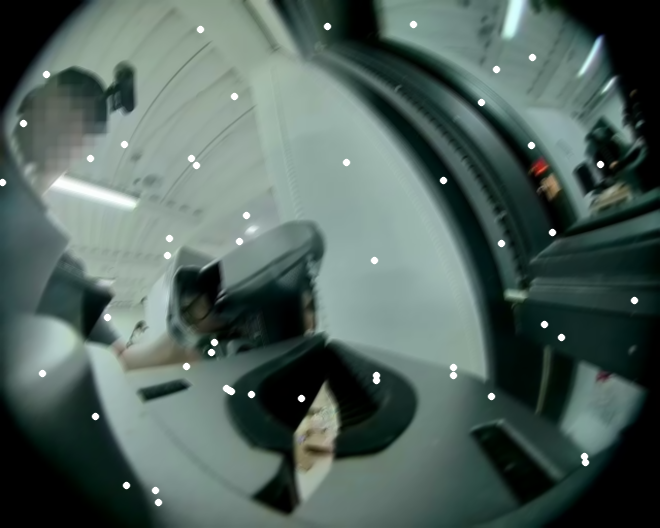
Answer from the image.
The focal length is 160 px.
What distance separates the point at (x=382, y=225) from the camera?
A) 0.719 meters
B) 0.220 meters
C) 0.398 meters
B) 0.220 meters
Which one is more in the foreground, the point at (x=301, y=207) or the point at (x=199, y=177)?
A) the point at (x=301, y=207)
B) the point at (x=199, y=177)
A) the point at (x=301, y=207)
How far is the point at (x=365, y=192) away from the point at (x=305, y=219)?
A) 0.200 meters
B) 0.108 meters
B) 0.108 meters
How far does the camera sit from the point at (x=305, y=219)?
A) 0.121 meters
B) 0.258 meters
B) 0.258 meters
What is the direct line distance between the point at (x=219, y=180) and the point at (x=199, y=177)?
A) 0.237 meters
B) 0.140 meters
A) 0.237 meters
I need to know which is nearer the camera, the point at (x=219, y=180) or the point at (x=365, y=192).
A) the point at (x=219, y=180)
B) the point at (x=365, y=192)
B) the point at (x=365, y=192)
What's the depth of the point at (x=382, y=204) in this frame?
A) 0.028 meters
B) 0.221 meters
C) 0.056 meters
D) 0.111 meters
B) 0.221 meters
